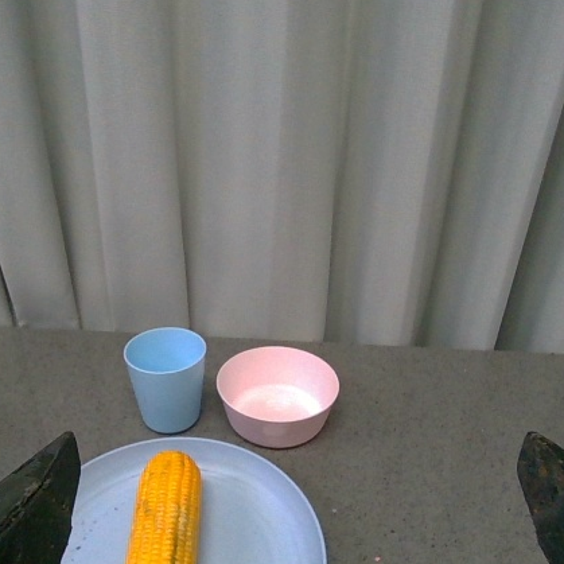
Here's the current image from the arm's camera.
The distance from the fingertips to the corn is 11.5 inches.
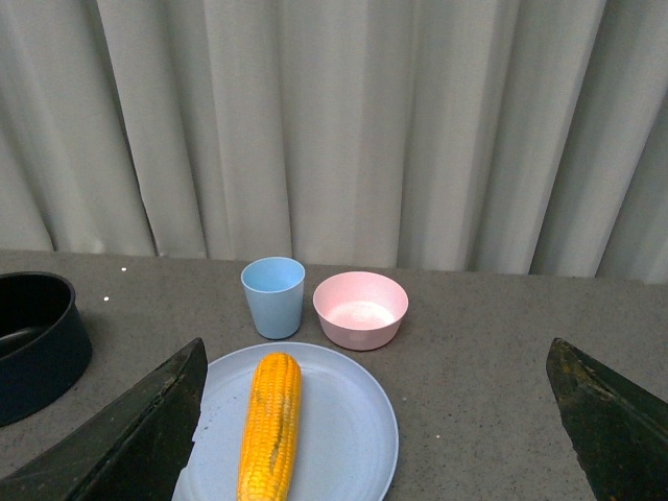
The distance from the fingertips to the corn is 11.5 inches.
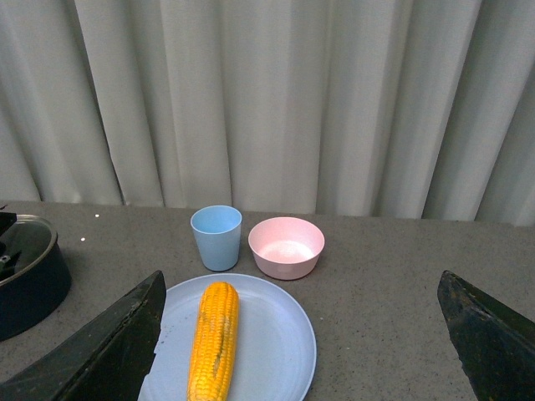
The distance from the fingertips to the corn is 11.7 inches.
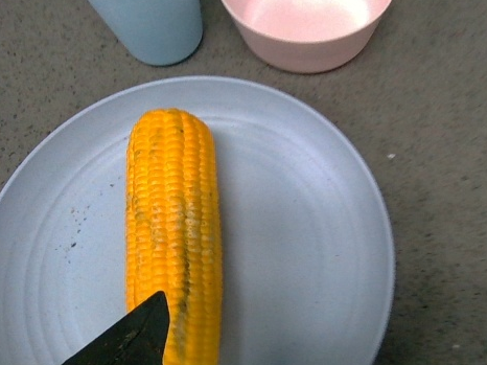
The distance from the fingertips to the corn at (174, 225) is 4.7 inches.
